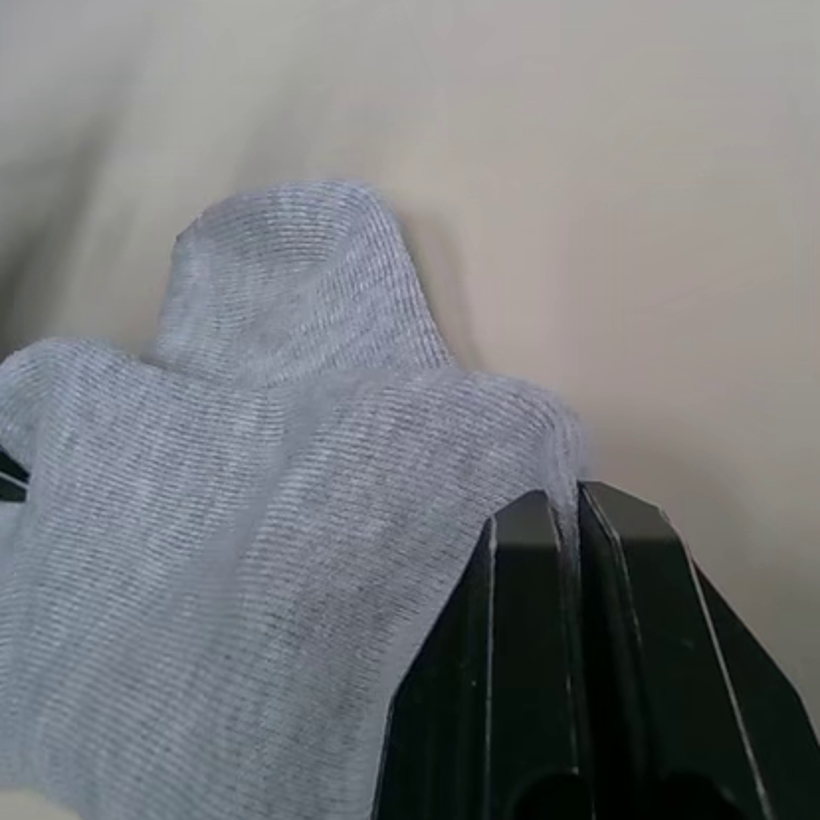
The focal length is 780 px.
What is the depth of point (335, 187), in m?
0.157
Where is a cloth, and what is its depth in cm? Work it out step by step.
Location: (169, 642)
Opposite edges: (71, 806), (399, 233)
Size in the image = √((399 - 71)² + (806 - 233)²) = 660 px
Real size ≈ 11.3 cm
Depth = focal length × real size / size in the image = 780 × 11.3 / 660 = 13.4 cm
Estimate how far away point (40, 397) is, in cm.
16.2
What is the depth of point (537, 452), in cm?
10.6
